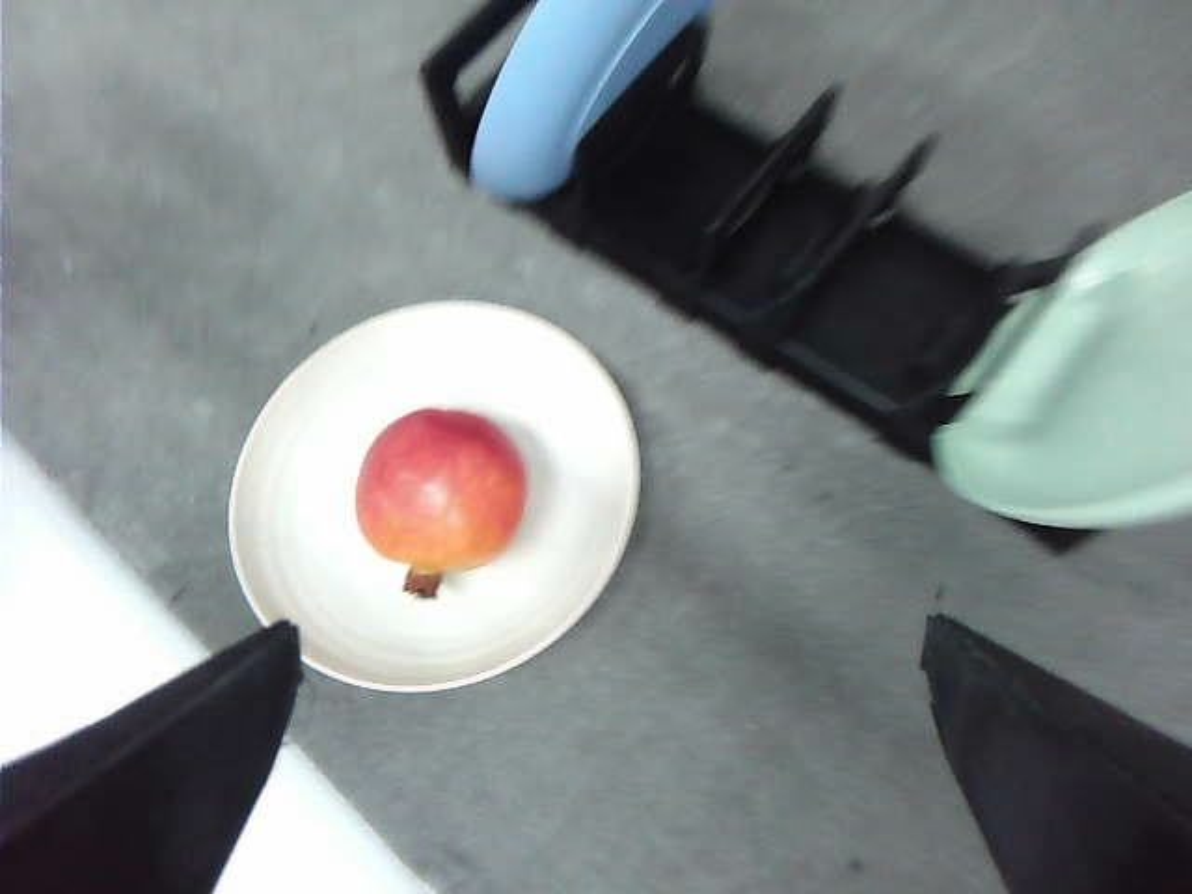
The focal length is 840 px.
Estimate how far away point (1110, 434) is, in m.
0.349
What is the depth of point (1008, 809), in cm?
9.5
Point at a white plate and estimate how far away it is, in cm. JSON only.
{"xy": [494, 362], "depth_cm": 45.7}
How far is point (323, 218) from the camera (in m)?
0.512
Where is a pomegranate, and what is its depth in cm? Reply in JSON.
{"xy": [440, 488], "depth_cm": 36.2}
